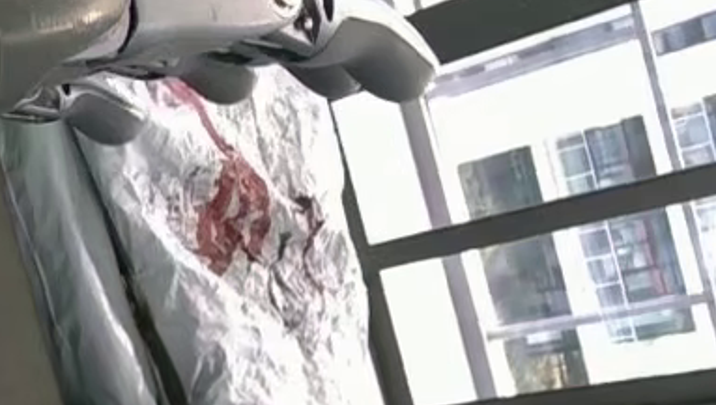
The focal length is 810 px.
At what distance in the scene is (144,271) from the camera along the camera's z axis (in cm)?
31.0

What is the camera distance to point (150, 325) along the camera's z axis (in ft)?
1.02

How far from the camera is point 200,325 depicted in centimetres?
31.6

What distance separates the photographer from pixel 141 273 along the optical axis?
0.31 metres
